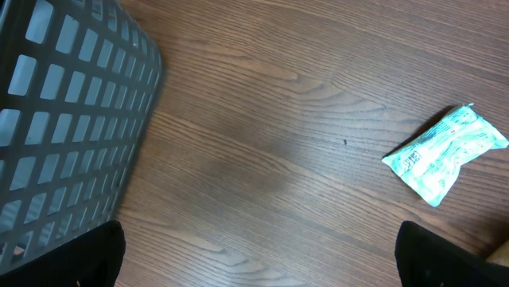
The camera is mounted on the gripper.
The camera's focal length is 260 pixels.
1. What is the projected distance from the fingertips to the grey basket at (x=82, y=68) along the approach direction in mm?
153 mm
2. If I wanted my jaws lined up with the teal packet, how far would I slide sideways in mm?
right 224 mm
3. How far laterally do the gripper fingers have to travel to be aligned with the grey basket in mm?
left 148 mm
